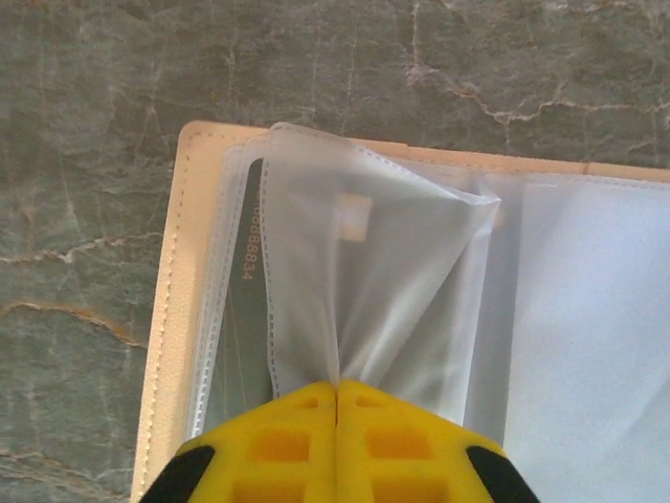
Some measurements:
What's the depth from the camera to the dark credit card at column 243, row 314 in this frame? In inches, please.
4.2

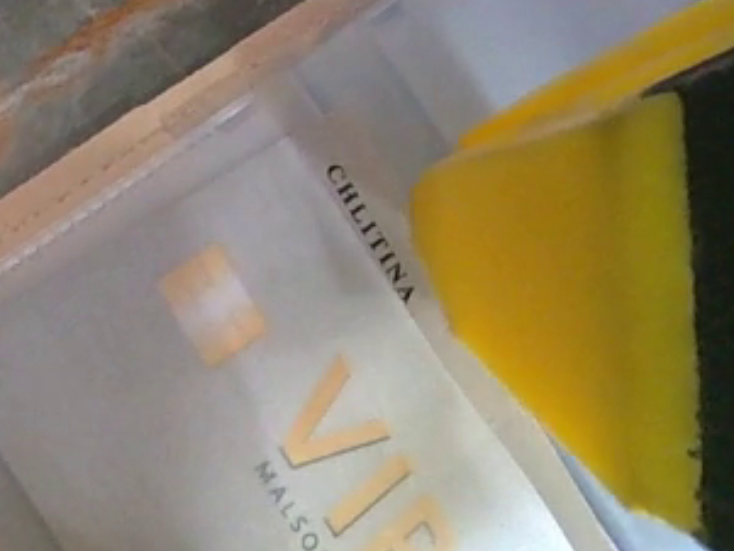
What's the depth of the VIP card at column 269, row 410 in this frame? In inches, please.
4.1

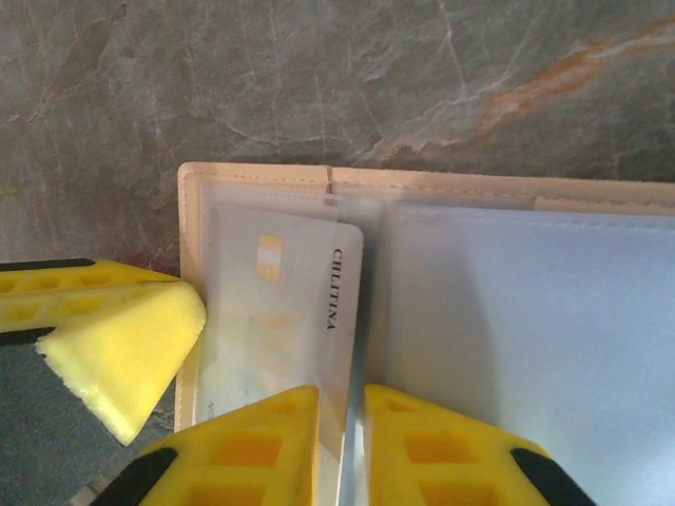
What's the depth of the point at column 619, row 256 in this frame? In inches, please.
2.4

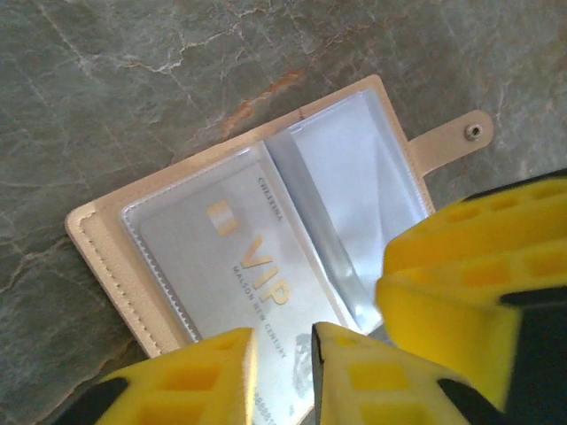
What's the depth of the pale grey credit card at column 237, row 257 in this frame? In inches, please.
4.9

